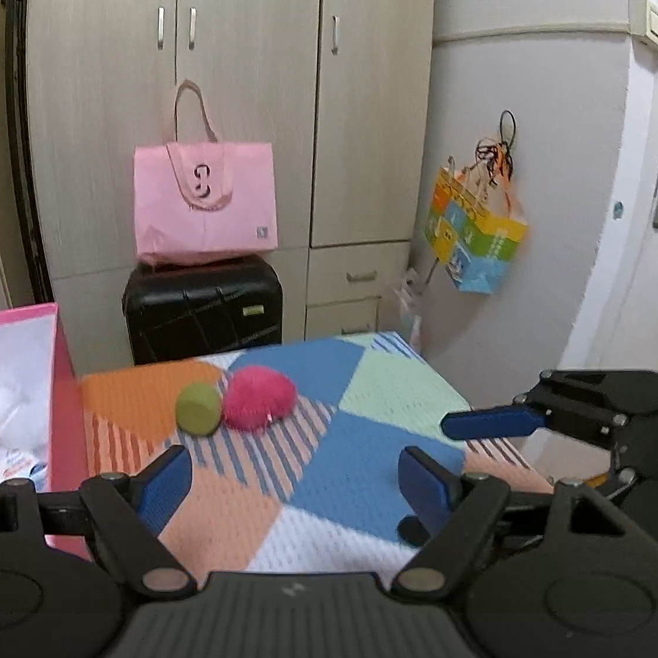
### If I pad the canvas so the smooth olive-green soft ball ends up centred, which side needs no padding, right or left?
right

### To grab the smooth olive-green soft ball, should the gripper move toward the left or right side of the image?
left

